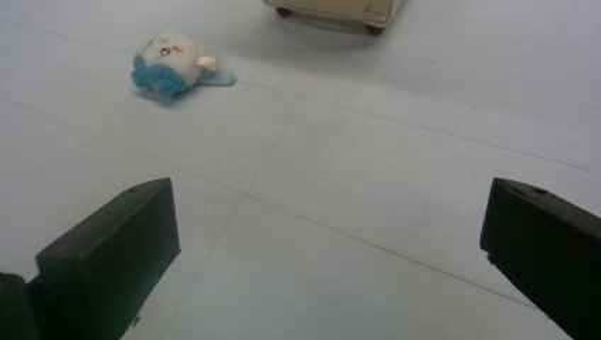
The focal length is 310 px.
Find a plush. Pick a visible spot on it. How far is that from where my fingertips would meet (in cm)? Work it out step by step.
Where the fingertips would meet: pixel (324, 187), depth ≈ 11.2 cm
Plush: pixel (172, 67), depth ≈ 24.1 cm
Ahead = object depth - fingertip depth = 24.1 - 11.2 = 12.9 cm
Right of the fingertips ≈ -10.9 cm
Down from the fingertips ≈ -8.7 cm
Distance = √(ahead² + right² + down²) = √(12.9² + (-10.9)² + (-8.7)²) = 19.0 cm
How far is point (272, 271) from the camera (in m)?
0.18
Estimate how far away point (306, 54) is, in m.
0.27
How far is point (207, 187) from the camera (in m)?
0.21
